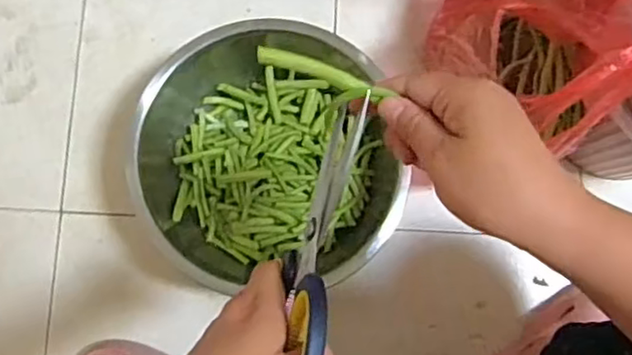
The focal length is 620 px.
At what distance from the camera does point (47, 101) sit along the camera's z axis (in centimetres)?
71.0

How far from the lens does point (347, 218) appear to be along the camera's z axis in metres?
0.684

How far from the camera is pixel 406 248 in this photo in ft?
2.344

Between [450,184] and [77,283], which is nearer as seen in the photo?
[450,184]

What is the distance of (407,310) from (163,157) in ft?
1.062

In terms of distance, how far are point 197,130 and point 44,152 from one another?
0.582 feet

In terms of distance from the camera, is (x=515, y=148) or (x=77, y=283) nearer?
(x=515, y=148)

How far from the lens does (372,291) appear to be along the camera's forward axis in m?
0.709

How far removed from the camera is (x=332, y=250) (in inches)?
26.85

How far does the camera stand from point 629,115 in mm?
545

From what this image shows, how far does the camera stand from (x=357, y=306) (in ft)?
2.322

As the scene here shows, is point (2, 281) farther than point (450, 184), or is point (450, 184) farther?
point (2, 281)

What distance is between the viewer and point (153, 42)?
73.0cm

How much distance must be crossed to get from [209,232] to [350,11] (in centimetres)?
30.9

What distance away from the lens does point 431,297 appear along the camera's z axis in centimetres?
71.4

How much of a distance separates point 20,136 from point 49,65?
0.088 m

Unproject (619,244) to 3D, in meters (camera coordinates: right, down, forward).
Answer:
(0.134, 0.030, 0.275)

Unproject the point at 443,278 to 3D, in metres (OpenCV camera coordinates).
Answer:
(0.146, 0.116, 0.714)

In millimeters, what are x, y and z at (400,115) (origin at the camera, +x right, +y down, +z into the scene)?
(44, -32, 326)

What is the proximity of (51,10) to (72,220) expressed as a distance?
246mm

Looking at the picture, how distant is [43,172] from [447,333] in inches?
19.36
